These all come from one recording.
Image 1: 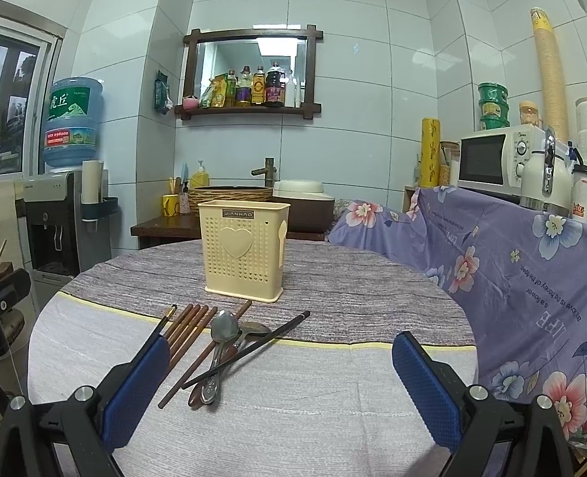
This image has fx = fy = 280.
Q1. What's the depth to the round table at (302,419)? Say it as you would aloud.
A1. twenty-one centimetres

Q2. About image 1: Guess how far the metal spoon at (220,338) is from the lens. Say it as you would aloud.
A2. thirty-one centimetres

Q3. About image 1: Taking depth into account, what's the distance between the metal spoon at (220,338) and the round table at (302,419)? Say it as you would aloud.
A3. fifteen centimetres

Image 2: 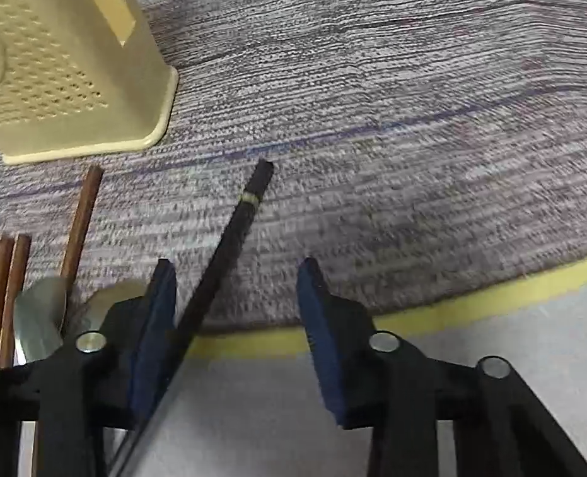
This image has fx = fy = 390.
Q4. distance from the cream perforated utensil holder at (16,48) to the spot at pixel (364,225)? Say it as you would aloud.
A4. seventeen centimetres

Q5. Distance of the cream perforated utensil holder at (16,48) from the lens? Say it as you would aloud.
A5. twelve centimetres

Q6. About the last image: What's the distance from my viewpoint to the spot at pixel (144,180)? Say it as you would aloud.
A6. nineteen centimetres

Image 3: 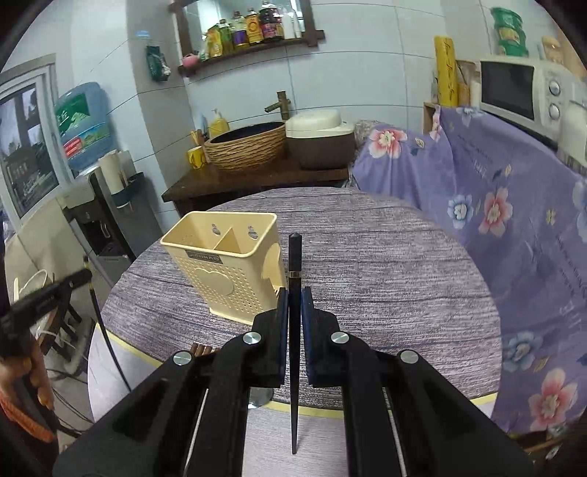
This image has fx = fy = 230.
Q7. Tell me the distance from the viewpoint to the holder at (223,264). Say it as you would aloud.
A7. twenty-three centimetres

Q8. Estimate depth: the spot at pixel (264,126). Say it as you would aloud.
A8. one hundred two centimetres

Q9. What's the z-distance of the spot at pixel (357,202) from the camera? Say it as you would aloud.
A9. fifty-four centimetres

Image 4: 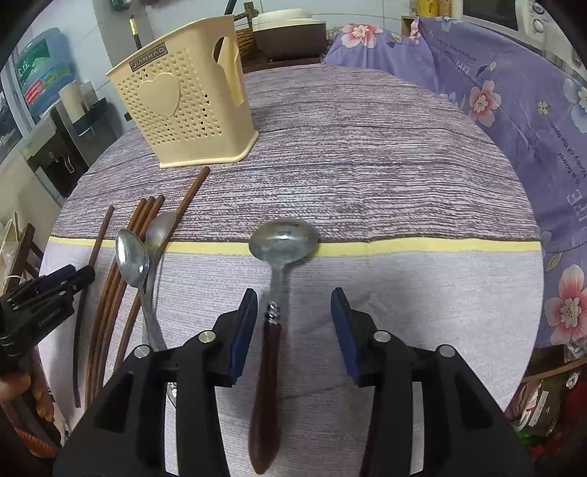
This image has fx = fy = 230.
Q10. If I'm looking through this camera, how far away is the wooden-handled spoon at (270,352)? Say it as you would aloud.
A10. twelve centimetres

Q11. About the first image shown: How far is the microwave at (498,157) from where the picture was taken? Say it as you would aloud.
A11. seventy-seven centimetres

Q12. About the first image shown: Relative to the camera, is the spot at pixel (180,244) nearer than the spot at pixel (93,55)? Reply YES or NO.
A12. YES

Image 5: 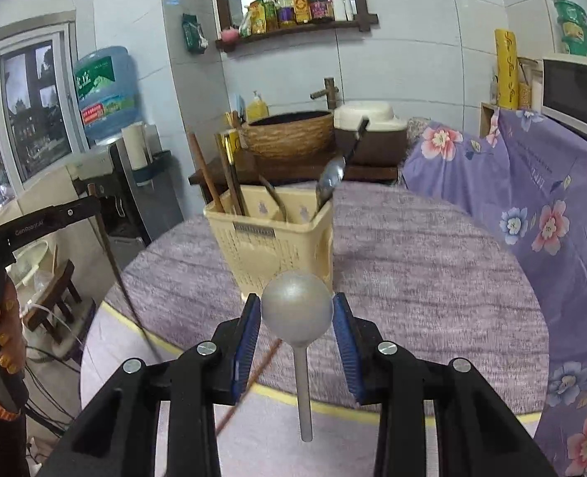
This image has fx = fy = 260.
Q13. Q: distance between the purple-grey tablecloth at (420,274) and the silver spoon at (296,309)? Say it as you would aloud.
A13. thirty-one centimetres

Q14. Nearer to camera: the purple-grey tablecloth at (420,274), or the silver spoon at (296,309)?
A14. the silver spoon

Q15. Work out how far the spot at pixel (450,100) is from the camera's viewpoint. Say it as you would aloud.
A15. ninety centimetres

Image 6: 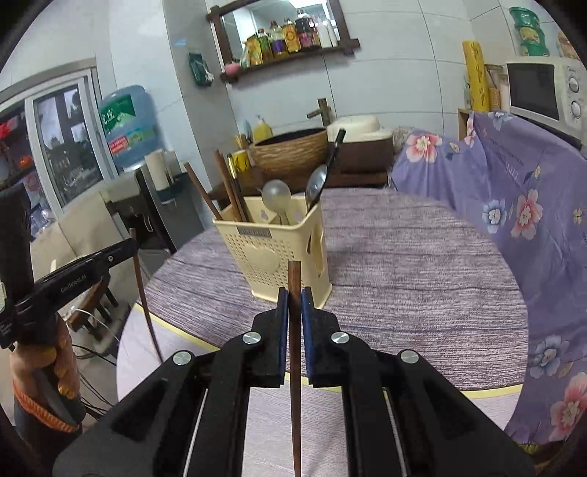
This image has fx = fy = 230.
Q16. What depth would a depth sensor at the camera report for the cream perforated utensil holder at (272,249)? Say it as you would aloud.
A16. twenty-eight centimetres

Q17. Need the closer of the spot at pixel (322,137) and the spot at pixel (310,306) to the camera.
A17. the spot at pixel (310,306)

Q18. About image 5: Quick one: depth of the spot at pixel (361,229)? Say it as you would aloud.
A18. forty-eight centimetres

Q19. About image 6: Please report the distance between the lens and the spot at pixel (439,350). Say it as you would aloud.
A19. twenty-one centimetres

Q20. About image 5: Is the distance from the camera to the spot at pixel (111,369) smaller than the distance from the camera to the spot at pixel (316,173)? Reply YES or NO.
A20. YES

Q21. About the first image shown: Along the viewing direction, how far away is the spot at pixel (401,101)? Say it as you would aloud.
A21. one hundred thirty-four centimetres

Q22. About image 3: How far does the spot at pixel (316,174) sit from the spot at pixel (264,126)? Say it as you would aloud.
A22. forty-eight centimetres

